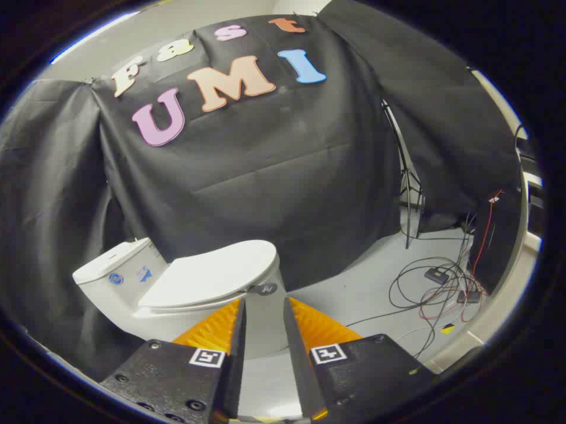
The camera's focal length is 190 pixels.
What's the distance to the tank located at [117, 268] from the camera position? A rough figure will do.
Roughly 0.35 m.
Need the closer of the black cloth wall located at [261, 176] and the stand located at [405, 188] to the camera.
The black cloth wall is nearer.
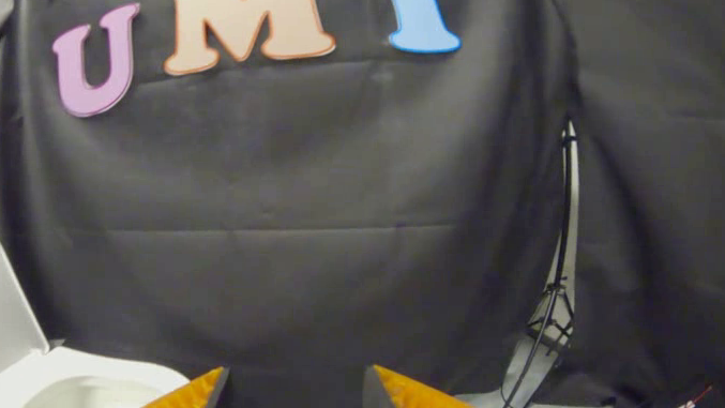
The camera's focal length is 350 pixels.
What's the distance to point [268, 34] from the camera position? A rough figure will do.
Roughly 0.65 m.
